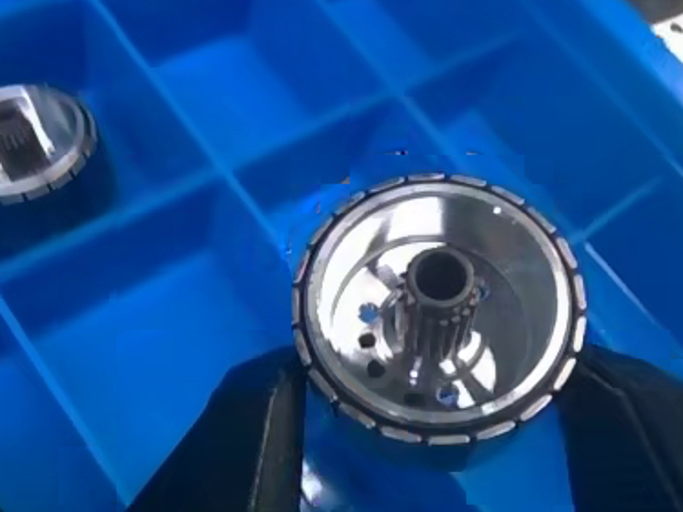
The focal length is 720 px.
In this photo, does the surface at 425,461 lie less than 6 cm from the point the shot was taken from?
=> no
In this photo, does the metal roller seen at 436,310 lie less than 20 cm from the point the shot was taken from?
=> yes
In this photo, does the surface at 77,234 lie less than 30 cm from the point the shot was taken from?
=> yes
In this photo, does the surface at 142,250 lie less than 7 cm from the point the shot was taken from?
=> no
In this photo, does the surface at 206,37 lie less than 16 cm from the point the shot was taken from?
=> no
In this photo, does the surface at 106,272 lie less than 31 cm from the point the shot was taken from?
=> yes
